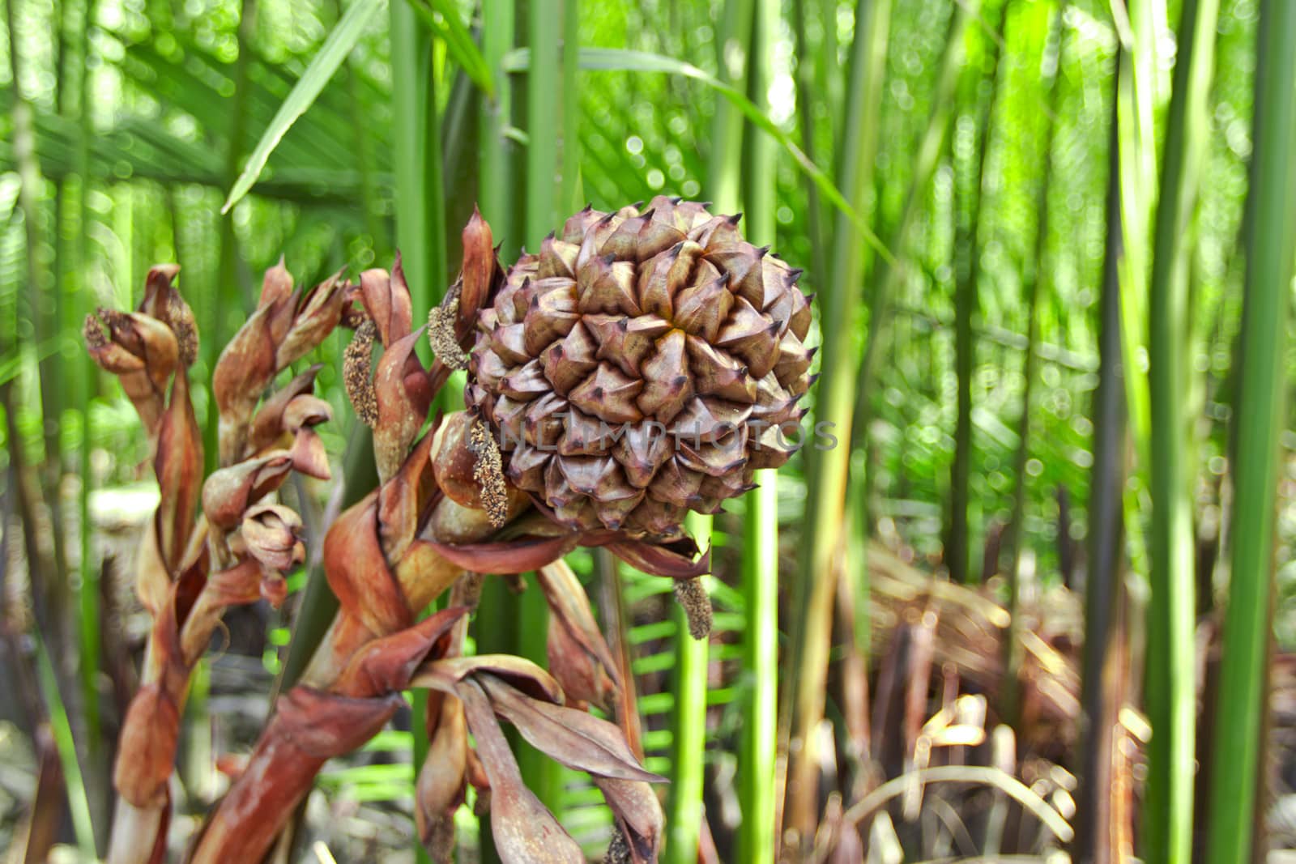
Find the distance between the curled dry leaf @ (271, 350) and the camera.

around 1.002 m

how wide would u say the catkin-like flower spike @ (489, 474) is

around 0.021 m

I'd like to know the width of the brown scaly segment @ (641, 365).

around 0.229 m

